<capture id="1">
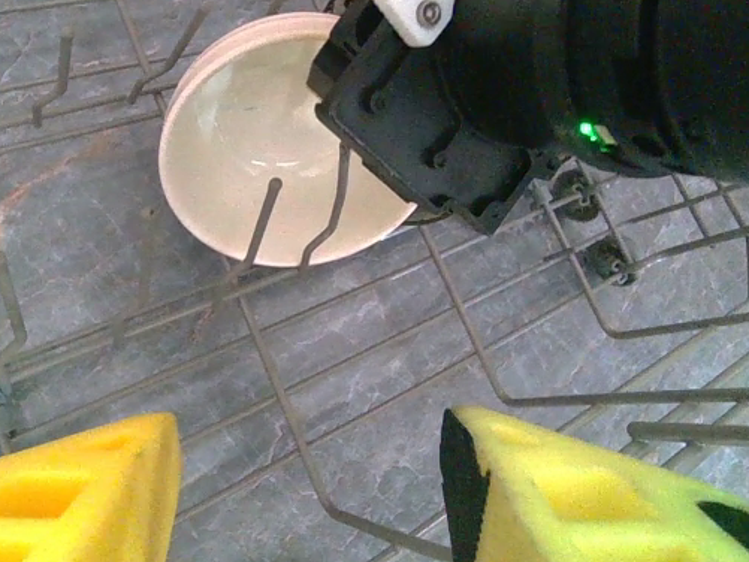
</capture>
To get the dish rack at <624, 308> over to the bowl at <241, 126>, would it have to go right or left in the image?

Left.

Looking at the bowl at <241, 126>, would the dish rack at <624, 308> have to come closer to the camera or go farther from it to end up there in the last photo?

Closer.

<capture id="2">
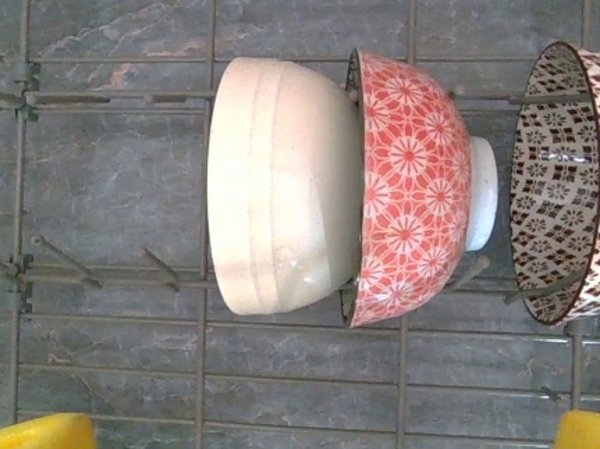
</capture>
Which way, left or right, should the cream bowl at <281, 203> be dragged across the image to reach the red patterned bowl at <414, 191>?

Right.

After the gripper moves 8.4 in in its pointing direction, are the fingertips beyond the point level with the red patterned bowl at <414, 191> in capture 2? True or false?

True.

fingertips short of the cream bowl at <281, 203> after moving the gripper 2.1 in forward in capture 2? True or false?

True.

